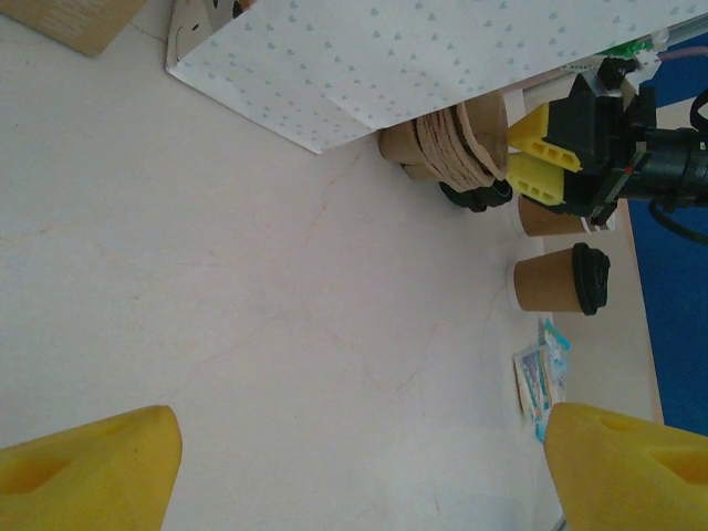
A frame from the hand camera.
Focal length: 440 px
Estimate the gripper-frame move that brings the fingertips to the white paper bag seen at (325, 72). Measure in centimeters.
1.7 left, then 6.5 up, then 16.4 forward
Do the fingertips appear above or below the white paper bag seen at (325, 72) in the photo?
below
